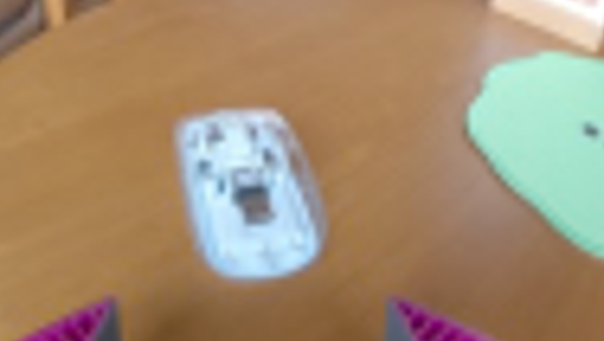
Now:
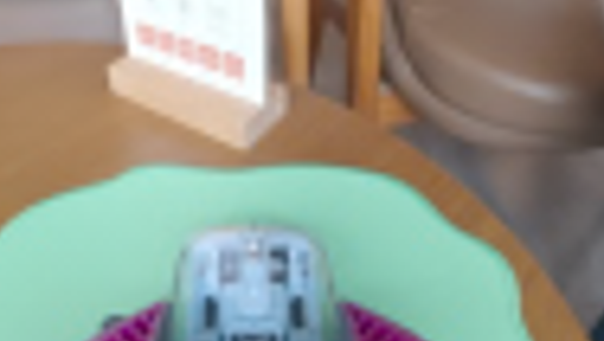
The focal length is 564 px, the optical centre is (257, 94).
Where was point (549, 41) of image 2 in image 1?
out of view
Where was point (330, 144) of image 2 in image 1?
out of view
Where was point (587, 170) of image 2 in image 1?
out of view
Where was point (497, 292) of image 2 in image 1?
out of view
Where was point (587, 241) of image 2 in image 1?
out of view
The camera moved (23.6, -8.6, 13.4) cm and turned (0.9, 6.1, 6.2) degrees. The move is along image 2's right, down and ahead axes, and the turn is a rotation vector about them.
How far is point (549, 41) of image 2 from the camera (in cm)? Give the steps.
In image 1: out of view, so can't triangulate
Depth ≈ 61.2 cm
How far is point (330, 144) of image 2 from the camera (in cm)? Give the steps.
In image 1: out of view, so can't triangulate
Depth ≈ 30.3 cm
